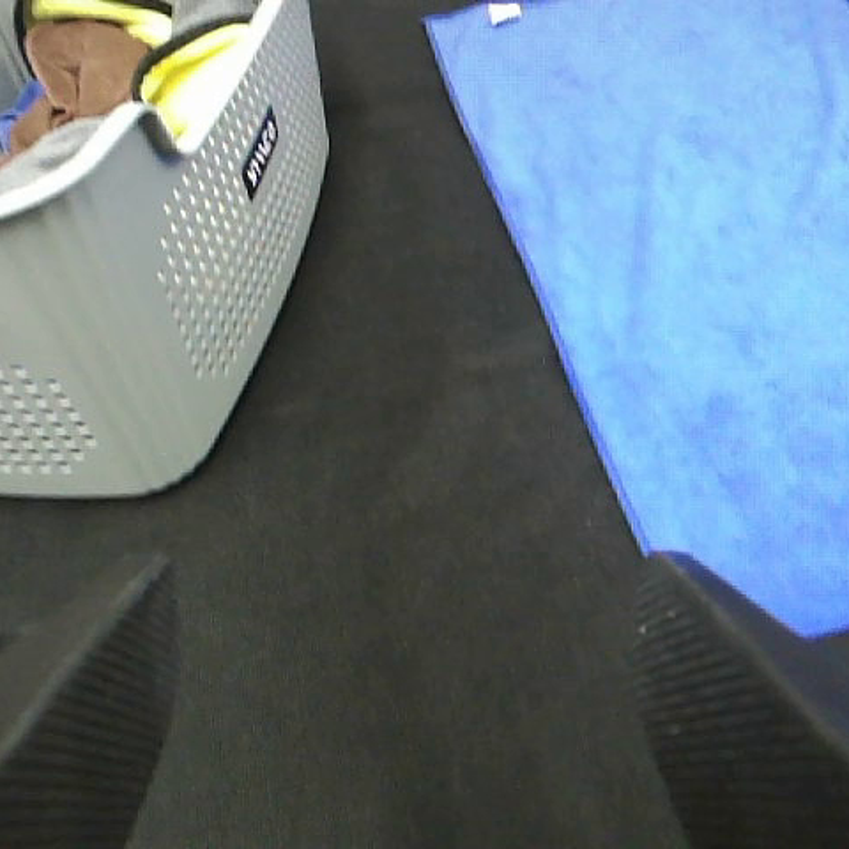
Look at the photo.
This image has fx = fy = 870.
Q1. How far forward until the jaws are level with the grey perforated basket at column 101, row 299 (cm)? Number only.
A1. 23.7

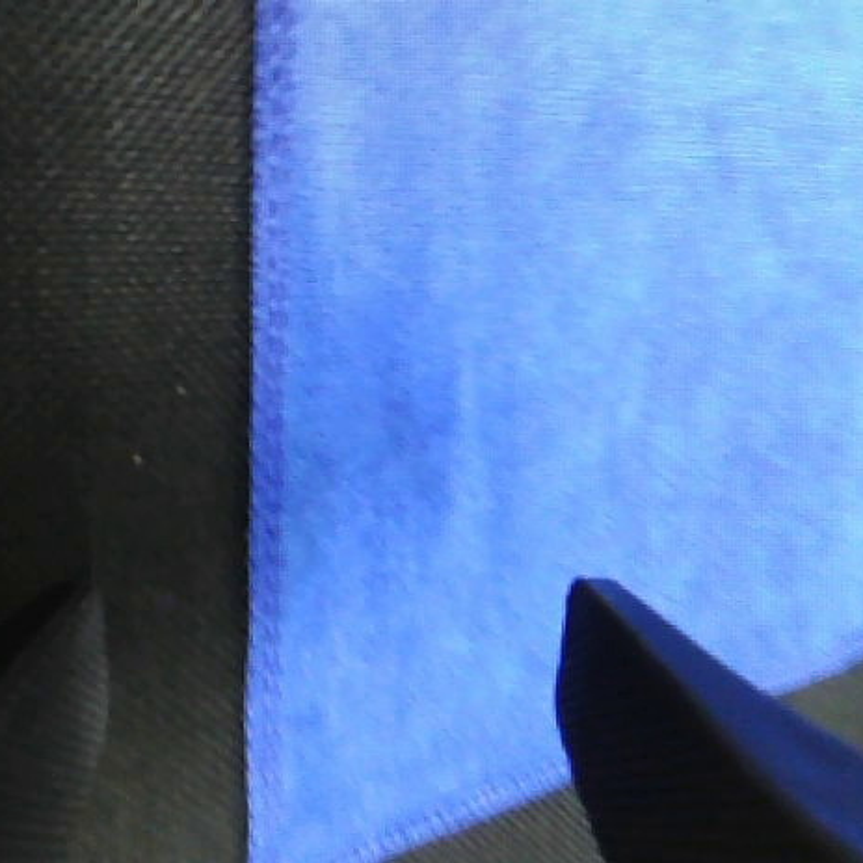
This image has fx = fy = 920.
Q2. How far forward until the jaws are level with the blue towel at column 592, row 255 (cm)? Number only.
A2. 5.7

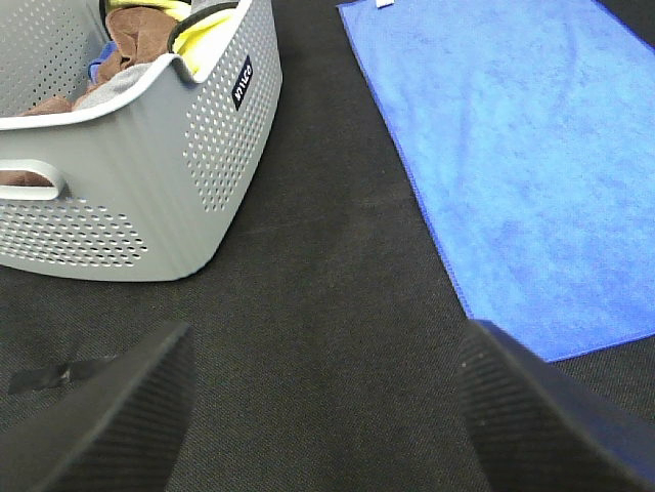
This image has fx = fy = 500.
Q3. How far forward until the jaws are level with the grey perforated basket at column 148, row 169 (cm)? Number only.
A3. 23.6

